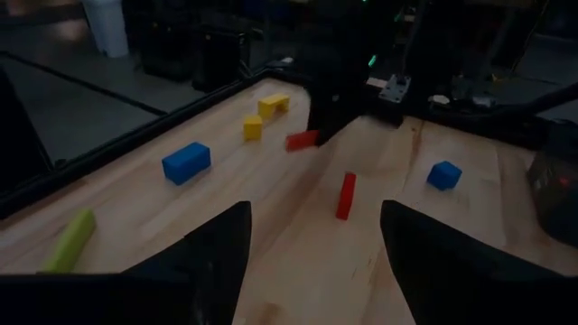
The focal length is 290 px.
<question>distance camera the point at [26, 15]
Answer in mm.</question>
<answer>Roughly 3291 mm.</answer>
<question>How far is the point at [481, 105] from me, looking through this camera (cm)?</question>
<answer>Close to 66.4 cm.</answer>
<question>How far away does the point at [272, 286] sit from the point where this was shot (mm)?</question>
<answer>289 mm from the camera.</answer>
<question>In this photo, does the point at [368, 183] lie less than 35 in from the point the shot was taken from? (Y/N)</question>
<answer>Y.</answer>
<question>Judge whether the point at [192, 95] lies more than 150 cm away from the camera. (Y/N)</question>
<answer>Y.</answer>
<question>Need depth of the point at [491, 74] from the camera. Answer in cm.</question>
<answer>The camera is 310.6 cm from the point at [491, 74].</answer>
